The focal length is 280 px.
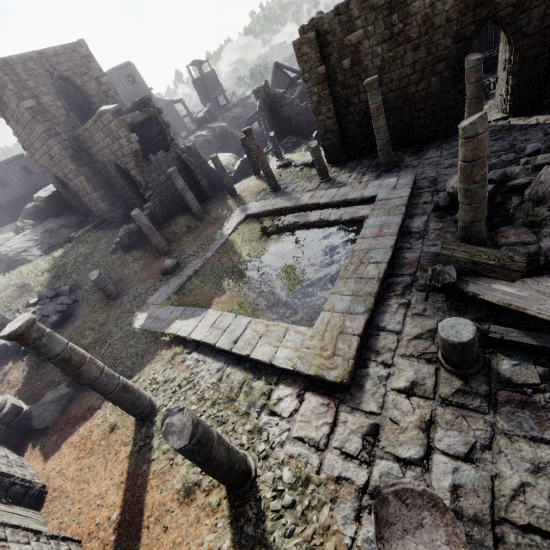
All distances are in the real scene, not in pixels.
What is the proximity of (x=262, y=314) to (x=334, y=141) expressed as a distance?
1247 cm

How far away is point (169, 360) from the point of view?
885cm

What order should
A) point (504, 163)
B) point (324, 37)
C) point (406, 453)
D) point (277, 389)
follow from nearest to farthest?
1. point (406, 453)
2. point (277, 389)
3. point (504, 163)
4. point (324, 37)

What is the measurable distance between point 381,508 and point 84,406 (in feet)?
31.9

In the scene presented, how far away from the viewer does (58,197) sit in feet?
75.5

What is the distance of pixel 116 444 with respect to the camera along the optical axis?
22.6 ft

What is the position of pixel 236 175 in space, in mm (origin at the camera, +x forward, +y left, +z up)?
(23453, 3261, 8465)

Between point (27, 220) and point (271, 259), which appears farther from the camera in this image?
point (27, 220)

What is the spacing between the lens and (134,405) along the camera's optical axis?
6.93 metres

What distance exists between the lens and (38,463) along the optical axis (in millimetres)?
7266

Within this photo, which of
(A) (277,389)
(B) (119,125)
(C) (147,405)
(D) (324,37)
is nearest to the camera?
(A) (277,389)

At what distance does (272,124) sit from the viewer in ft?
88.9

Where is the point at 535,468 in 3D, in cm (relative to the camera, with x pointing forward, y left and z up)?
(389, -369, -274)

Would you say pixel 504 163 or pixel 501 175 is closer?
pixel 501 175

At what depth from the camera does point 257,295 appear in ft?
33.2

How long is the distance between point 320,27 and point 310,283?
1282cm

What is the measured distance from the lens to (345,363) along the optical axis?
19.9 feet

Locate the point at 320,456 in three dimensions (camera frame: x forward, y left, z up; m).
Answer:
(5.13, -0.84, -3.39)

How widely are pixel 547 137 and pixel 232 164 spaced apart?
21933 millimetres

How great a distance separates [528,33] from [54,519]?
21.1 metres

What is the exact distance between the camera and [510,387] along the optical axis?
15.5ft

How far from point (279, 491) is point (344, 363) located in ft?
8.68
